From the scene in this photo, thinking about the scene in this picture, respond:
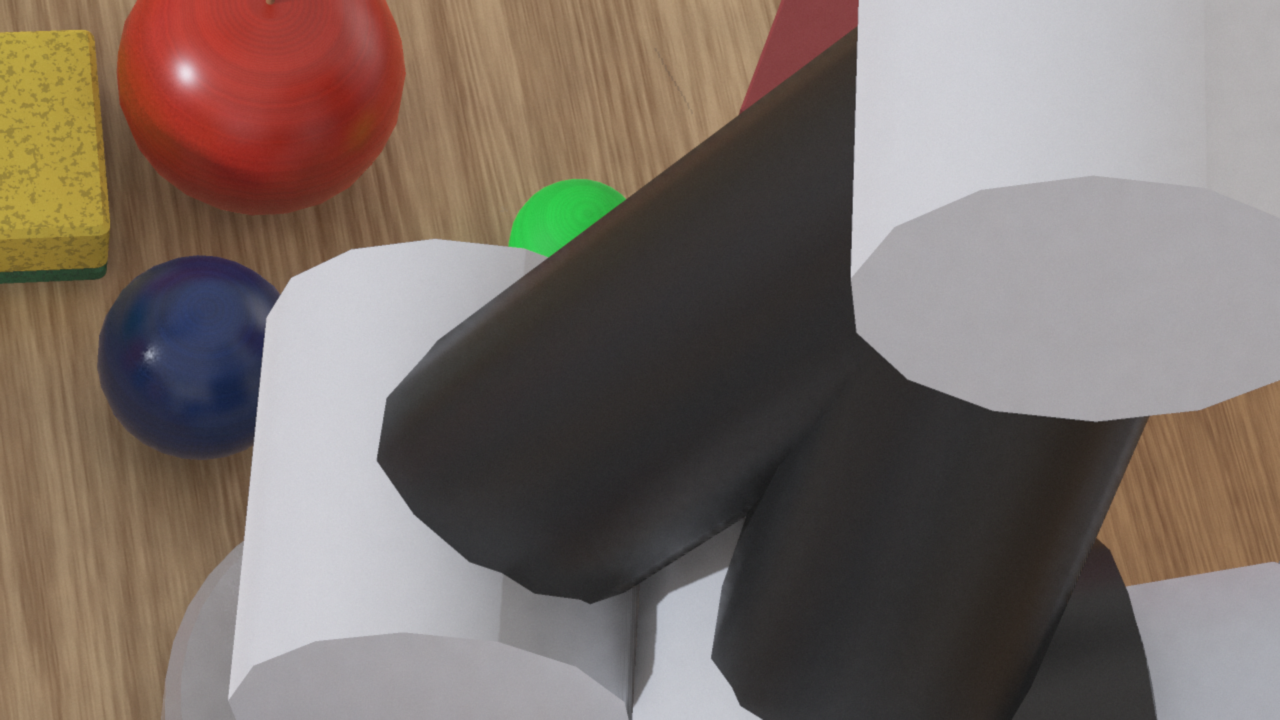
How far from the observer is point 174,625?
1.237m

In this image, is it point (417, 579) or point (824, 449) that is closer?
point (824, 449)

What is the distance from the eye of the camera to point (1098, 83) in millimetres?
859

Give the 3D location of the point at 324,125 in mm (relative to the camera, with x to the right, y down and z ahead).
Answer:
(-88, -65, 1250)

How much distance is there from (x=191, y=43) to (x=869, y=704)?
0.339m

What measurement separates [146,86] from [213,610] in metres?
0.154

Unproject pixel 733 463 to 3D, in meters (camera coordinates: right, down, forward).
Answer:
(0.021, 0.023, 0.991)

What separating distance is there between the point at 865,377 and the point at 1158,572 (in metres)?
1.307

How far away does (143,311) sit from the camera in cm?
122.4

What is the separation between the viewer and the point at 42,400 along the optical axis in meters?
1.264

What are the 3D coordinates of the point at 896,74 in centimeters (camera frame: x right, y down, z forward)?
(5.1, -5.6, 88.7)

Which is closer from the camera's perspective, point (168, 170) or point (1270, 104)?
point (1270, 104)

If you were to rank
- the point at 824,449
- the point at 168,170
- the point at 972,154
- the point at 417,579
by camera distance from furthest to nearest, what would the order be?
the point at 168,170 → the point at 417,579 → the point at 824,449 → the point at 972,154

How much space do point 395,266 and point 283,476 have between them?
0.190ft

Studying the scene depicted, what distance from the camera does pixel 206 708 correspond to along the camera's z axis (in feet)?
3.900

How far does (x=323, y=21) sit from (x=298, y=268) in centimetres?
8.2

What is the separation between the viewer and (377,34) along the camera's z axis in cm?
126.2

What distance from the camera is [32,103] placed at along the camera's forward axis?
1.277m

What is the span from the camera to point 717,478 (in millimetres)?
998

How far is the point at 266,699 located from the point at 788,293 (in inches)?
7.93

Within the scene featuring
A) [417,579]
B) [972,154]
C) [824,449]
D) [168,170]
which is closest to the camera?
[972,154]

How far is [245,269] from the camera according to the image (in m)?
1.240
